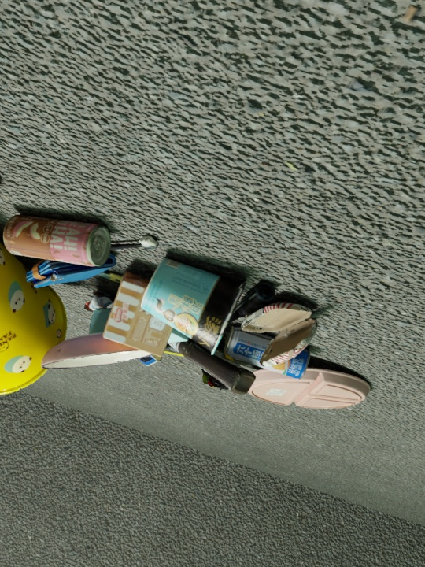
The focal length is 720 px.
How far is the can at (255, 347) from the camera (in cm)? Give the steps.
Edge pixels: (227, 341), (307, 364)
Real size ≈ 13.9 cm
Apparent size = √((307 - 227)² + (364 - 341)²) = 83 px
Depth = focal length · real size / apparent size = 720 · 13.9 / 83 = 120.6 cm
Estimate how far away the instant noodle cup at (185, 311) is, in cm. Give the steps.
Edge pixels: (148, 283), (229, 319)
Real size ≈ 12.2 cm
Apparent size = √((229 - 148)² + (319 - 283)²) = 89 px
Depth = focal length · real size / apparent size = 720 · 12.2 / 89 = 98.7 cm
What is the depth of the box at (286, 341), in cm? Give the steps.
Edge pixels: (260, 358), (315, 327)
Real size ≈ 9.2 cm
Apparent size = √((315 - 260)² + (358 - 327)²) = 63 px
Depth = focal length · real size / apparent size = 720 · 9.2 / 63 = 105.1 cm
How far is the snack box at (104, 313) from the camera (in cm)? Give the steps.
Edge pixels: (89, 324), (188, 337)
Real size ≈ 17.3 cm
Apparent size = √((188 - 89)² + (337 - 324)²) = 100 px
Depth = focal length · real size / apparent size = 720 · 17.3 / 100 = 124.6 cm
